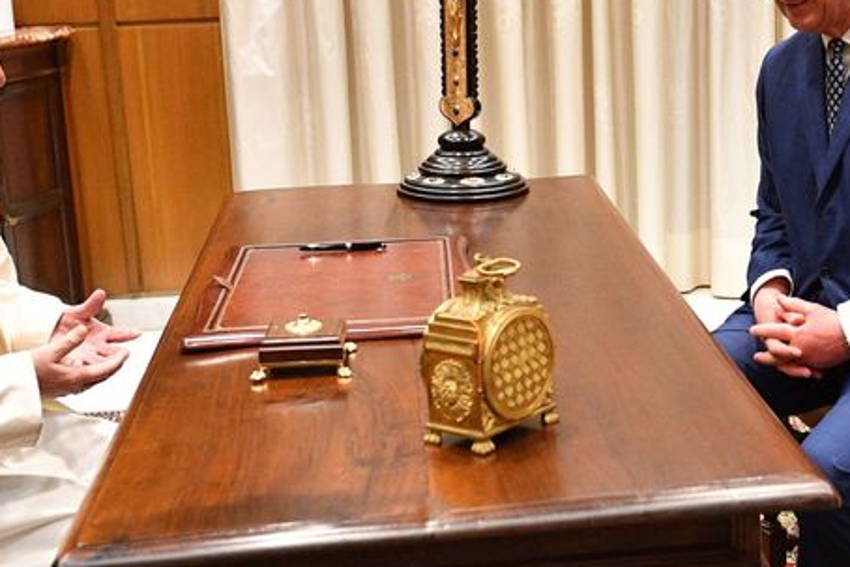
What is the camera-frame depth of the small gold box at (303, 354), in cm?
221.9
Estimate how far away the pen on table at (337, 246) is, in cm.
288.9
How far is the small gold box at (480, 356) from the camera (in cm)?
190.6
